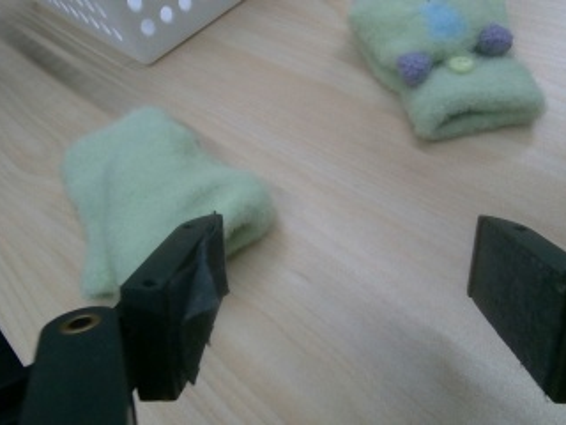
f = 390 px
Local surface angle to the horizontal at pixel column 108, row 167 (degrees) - 24°
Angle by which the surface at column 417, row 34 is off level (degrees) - 18°
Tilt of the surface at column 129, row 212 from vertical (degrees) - 84°
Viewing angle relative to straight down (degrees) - 36°
